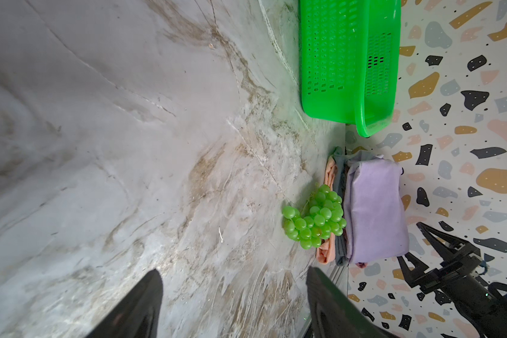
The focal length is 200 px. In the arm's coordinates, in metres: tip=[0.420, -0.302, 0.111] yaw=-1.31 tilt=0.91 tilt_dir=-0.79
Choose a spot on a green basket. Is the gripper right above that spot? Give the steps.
Green basket: pixel (349, 6)
Going straight down, the gripper lands at: (142, 231)
Error right in the image ≈ 0.216 m
Error up in the image ≈ 0.221 m
Image right, in the arm's axes = (cos(yaw), sin(yaw)) = (cos(-1.31), sin(-1.31)) = (0.258, -0.966)
Image up, in the arm's axes = (-sin(yaw), cos(yaw)) = (0.966, 0.258)
Move = error right × image right + error up × image up = 0.216 × (0.258, -0.966) + 0.221 × (0.966, 0.258) = (0.269, -0.152) m
Goal = tip + move = (0.420, -0.302) + (0.269, -0.152) = (0.689, -0.454) m
Distance to move = √(0.269² + (-0.152)²) = 0.309 m
Lined up (within 0.02 m)? 0.309 ≥ 0.02, so no
